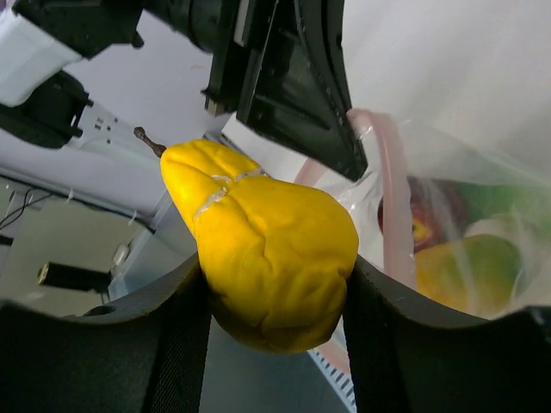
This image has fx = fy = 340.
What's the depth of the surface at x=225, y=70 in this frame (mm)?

Approximately 200mm.

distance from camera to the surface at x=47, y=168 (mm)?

747mm, roughly.

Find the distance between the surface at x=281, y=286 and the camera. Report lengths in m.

That's 0.107m.

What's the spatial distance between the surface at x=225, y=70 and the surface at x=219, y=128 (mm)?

Roughly 679mm.

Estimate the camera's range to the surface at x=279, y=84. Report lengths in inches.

Estimated at 8.1in.

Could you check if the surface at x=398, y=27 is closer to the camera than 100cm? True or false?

true

